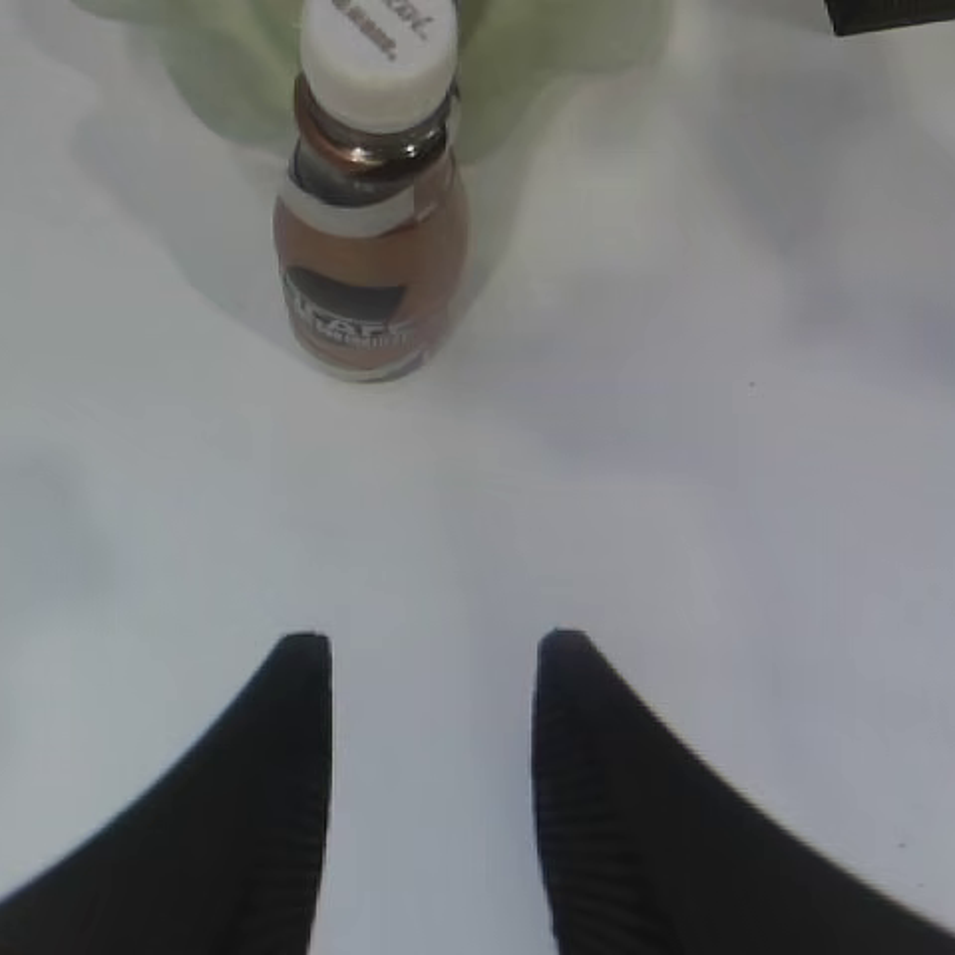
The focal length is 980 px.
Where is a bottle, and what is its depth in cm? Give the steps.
Position in the image: (371, 207)
Endpoints: (281, 191), (462, 191)
Size in the image = 462 − 281 = 181 px
True size ≈ 4.8 cm
Distance from the camera = focal length × true size / size in the image = 980 × 4.8 / 181 = 26.0 cm
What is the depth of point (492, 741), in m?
0.328
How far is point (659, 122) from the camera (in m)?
0.383
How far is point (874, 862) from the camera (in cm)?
32.6
